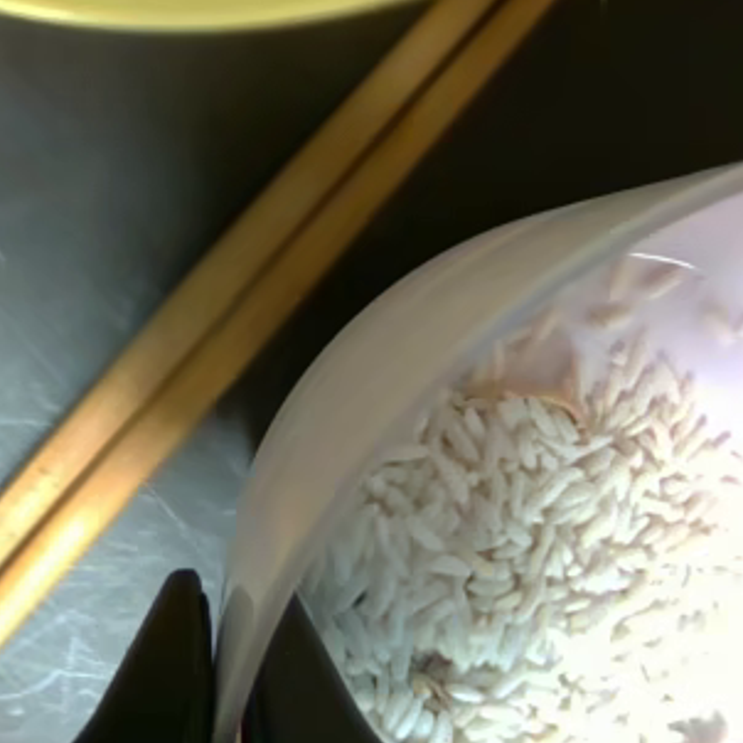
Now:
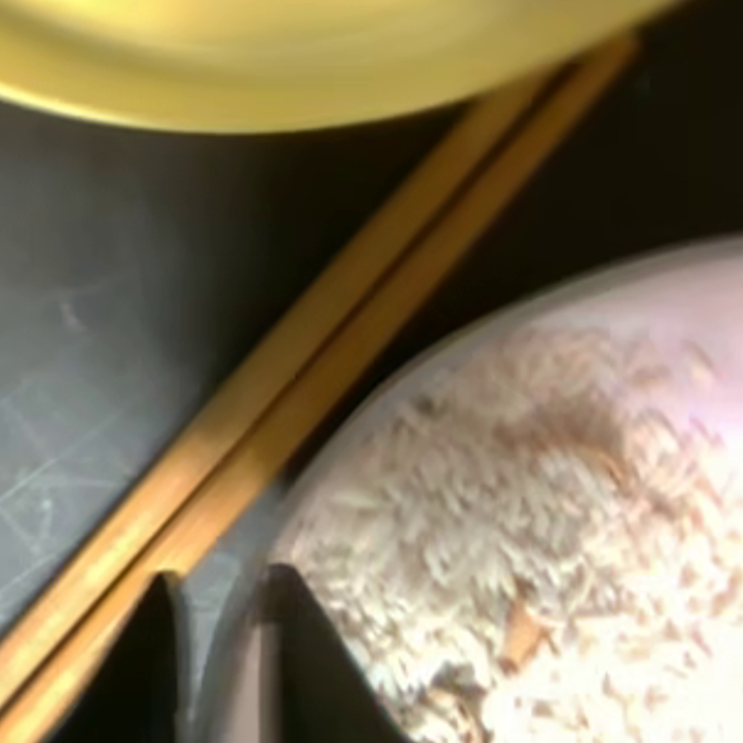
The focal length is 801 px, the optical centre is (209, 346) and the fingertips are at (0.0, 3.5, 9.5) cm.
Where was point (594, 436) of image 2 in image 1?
[553, 376]
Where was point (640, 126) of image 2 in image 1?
[597, 37]
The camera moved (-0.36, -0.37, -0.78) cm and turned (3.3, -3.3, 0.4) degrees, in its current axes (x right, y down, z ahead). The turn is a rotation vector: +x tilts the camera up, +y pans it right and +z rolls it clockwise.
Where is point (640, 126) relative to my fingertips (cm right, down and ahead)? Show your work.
Same point in image 1: (597, 37)
Lens distortion: small
Without the rotation = (597, 37) rotated by (-3.3, 3.3, -0.4) degrees = (645, 78)
Parallax in y = 78 - 126 = -48 px
Pixels from centre = 78 - 346 = -268 px
Depth = (focal length × move down - pixels from centre × move ahead) / parallax = (801 × (-0.37) - (-268) × (-0.78)) / (-48) = (-296.37 - 209.04) / (-48) = -505.41 / (-48) = 10.5 cm
Right of the camera = (x - centre x) × depth / focal length = (640 - 209) × 10.5 / 801 = 5.6 cm
Down from the camera = (y - centre y) × depth / focal length = (126 - 346) × 10.5 / 801 = -2.9 cm
Offset = (right, down, depth) - fingertips = (5.6, -2.9, 10.5) - (0.0, 3.5, 9.5) = (5.6, -6.4, 1.0) cm
Between the fingers? no
